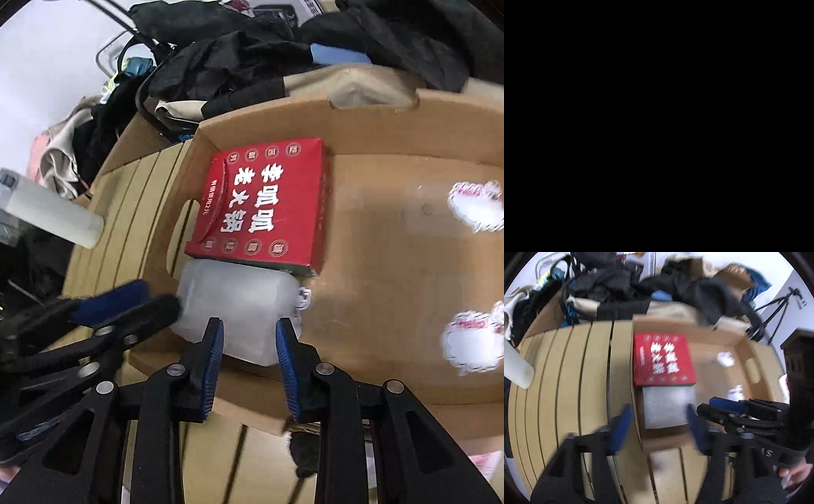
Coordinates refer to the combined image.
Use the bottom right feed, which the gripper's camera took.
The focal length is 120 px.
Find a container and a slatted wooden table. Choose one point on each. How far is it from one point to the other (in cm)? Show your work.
Container: at (666, 407), depth ~ 16.6 cm
Slatted wooden table: at (562, 378), depth ~ 18.7 cm
Gap in the image plane ~ 21.2 cm
Depth gap = 18.7 - 16.6 = 2.1 cm
Straight-line distance = sqrt(gap in the image plane**2 + depth gap**2) = sqrt(21.2**2 + 2.1**2) = 21.3 cm
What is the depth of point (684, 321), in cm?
21.6
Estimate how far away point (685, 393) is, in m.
0.184
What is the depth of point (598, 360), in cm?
21.8
